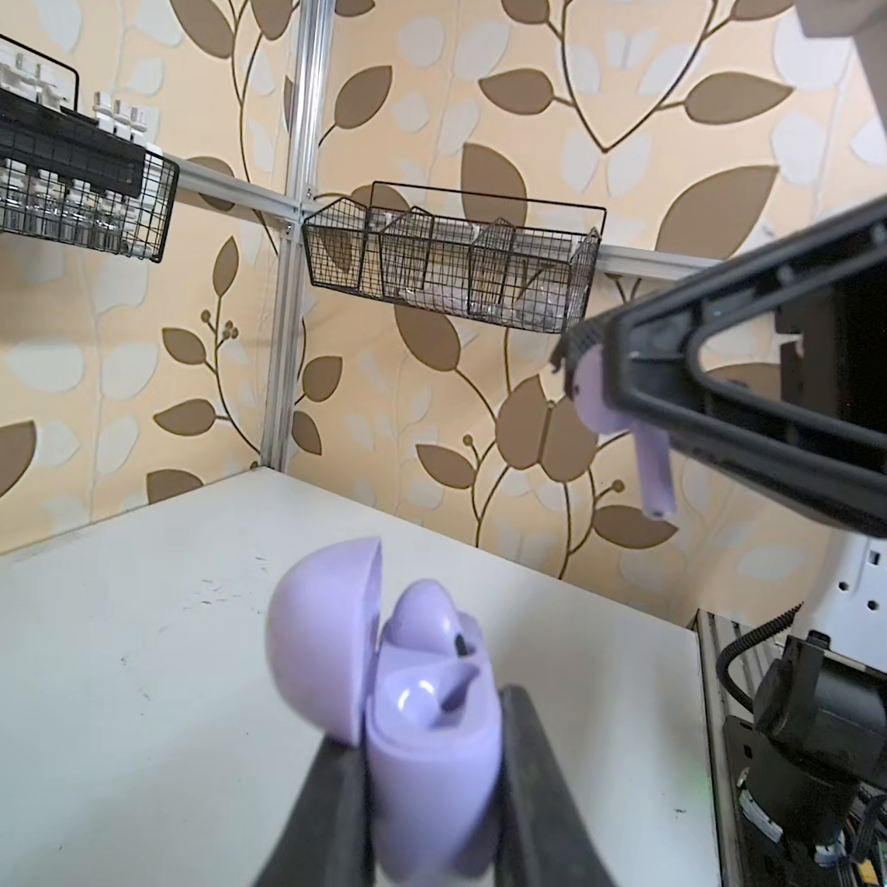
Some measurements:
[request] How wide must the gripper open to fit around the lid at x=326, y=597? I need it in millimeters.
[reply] 17mm.
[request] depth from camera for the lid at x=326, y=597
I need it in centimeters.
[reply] 7.8cm.
